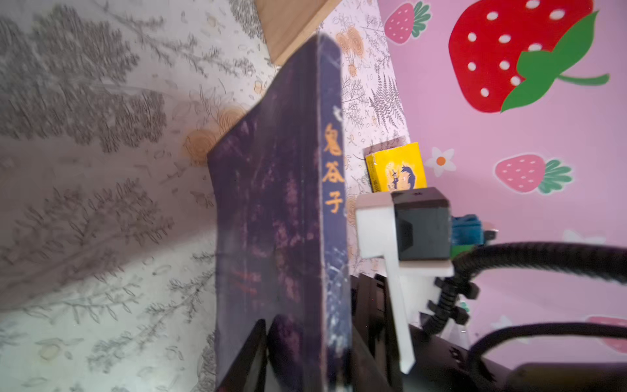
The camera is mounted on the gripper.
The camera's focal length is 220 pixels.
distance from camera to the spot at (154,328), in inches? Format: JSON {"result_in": 6.1}
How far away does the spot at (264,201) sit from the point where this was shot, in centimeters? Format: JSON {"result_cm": 10.4}
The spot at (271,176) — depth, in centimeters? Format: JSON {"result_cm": 9.6}
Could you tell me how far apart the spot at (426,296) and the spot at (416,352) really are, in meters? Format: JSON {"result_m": 0.034}
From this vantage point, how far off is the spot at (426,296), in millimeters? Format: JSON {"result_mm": 135}
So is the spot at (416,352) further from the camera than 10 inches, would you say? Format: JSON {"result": false}
